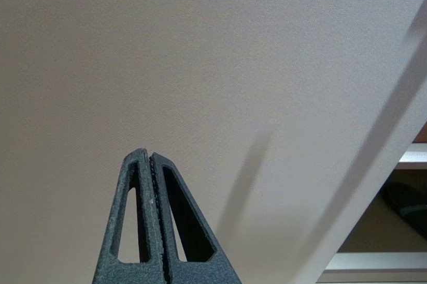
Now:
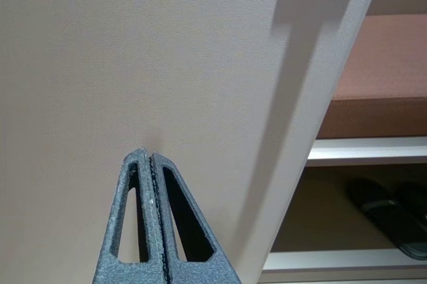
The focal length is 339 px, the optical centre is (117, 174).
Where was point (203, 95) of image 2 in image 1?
[321, 96]
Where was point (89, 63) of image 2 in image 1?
[220, 61]
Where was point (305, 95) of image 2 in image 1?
[418, 99]
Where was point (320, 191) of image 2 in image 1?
hidden
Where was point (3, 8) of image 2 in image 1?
[151, 2]
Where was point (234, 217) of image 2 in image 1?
[314, 217]
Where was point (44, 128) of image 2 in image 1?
[157, 124]
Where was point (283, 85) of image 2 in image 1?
[399, 89]
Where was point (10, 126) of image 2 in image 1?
[124, 121]
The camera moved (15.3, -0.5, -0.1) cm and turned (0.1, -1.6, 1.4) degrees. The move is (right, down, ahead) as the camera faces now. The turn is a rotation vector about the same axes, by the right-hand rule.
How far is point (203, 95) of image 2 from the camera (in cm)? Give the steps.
Match in image 1: (321, 96)
Lens distortion: small
Without the rotation = (321, 96) rotated by (-0.1, 1.6, -1.4) degrees = (332, 90)
Parallax in x = 332 − 203 = 129 px
Pixels from centre = 332 − 117 = 215 px
Depth = (focal length × move right − pixels from centre × move ahead) ÷ parallax = (339 × 15.3 − 215 × (-0.1)) ÷ 129 = (5186.7 − (-21.5)) ÷ 129 = 5208.2 ÷ 129 = 40.4 cm
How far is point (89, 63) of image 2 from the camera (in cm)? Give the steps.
Match in image 1: (220, 61)
Lens distortion: small
Without the rotation = (220, 61) rotated by (-0.1, 1.6, -1.4) degrees = (228, 58)
Parallax in x = 228 − 89 = 139 px
Pixels from centre = 228 − 117 = 111 px
Depth = (focal length × move right − pixels from centre × move ahead) ÷ parallax = (339 × 15.3 − 111 × (-0.1)) ÷ 139 = (5186.7 − (-11.1)) ÷ 139 = 5197.8 ÷ 139 = 37.4 cm
